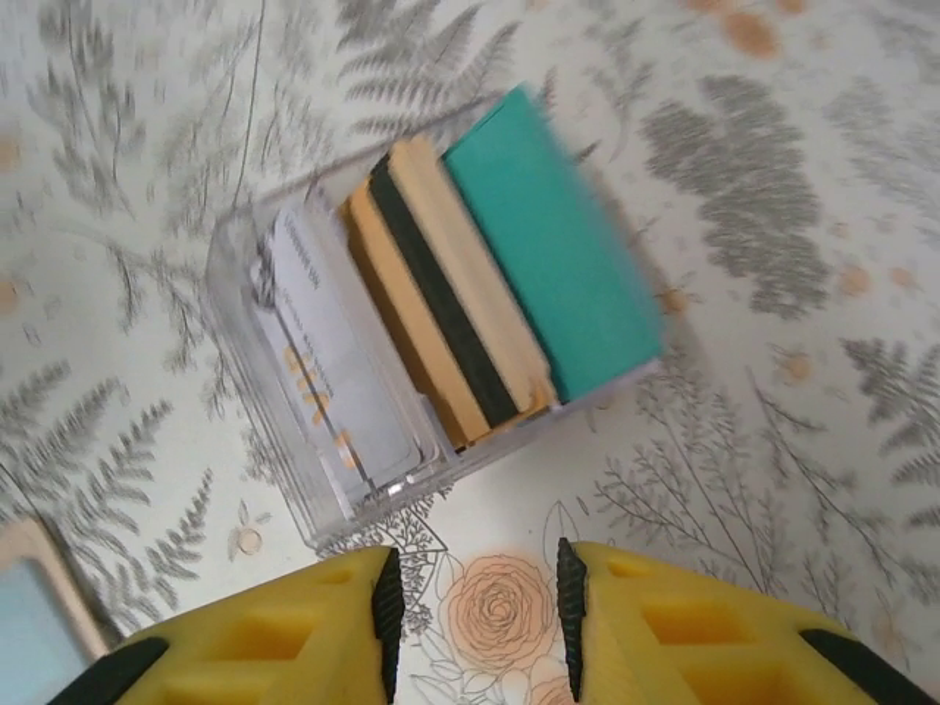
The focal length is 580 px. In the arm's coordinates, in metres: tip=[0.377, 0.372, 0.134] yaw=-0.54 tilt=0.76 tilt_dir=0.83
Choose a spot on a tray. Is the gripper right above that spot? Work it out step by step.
Tray: at (353, 516)
Where the gripper would land: (416, 550)
Offset right in the picture ≈ -0.022 m
Offset up in the picture ≈ 0.011 m
Picture right, in the arm's axes = (cos(yaw), sin(yaw)) = (cos(-0.54), sin(-0.54)) = (0.858, -0.514)
Picture up, in the arm's axes = (-sin(yaw), cos(yaw)) = (0.514, 0.858)
Move = offset right · picture right + offset up · picture up = -0.022 · (0.858, -0.514) + 0.011 · (0.514, 0.858) = (-0.013, 0.021) m
Goal = tip + move = (0.377, 0.372) + (-0.013, 0.021) = (0.364, 0.393) m
Length of the move = √((-0.013)² + 0.021²) = 0.025 m
Lined up (within 0.02 m)? 0.025 ≥ 0.02, so no
